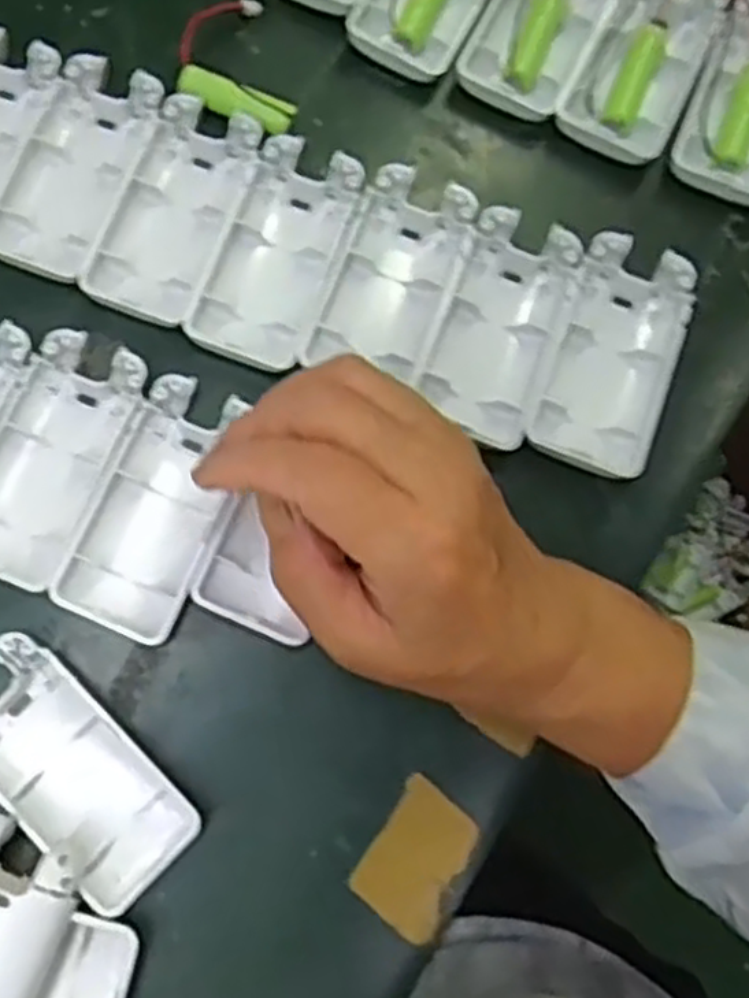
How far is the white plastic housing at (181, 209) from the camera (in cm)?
38.4
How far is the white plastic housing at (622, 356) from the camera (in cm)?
37.3
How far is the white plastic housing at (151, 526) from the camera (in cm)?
35.5
